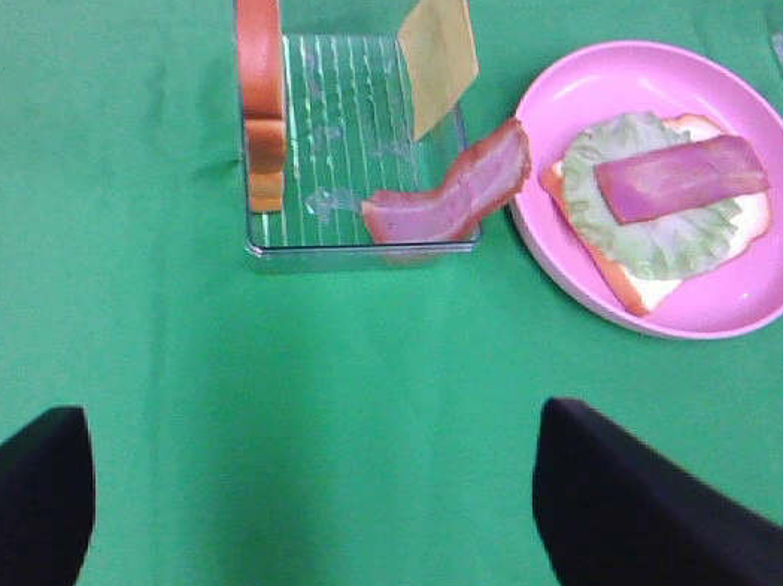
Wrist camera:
(1) Side offset from my fingertips to the bread slice at (640,294)?
Solution: right: 0.200 m
(2) Still short of the bread slice at (640,294) after the jaws advance 0.1 m straight ahead?
Solution: yep
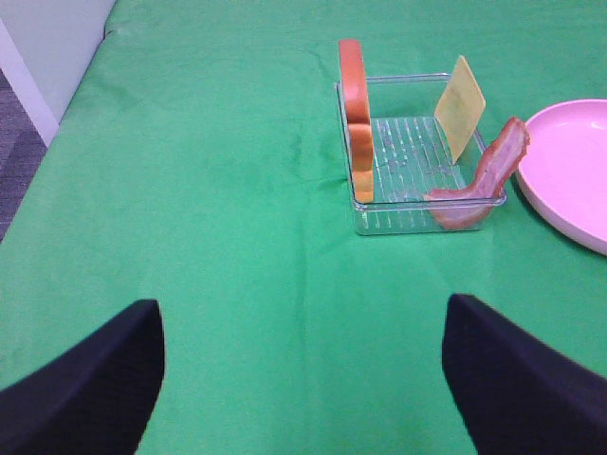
(3) Side offset from my fingertips to the yellow cheese slice at (460,106)?
Solution: right: 0.168 m
(4) Still short of the yellow cheese slice at (460,106) after the jaws advance 0.2 m straight ahead?
Solution: yep
